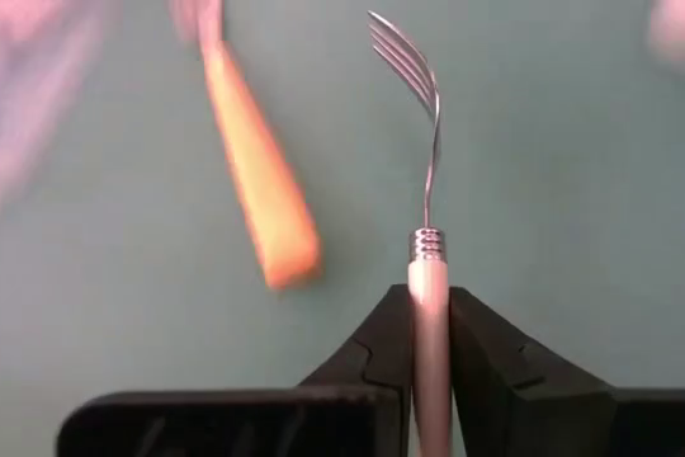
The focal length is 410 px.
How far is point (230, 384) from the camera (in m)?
0.126
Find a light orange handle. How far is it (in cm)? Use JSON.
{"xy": [280, 226], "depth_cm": 13.0}
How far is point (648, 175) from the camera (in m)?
0.135
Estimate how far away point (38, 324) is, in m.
0.142
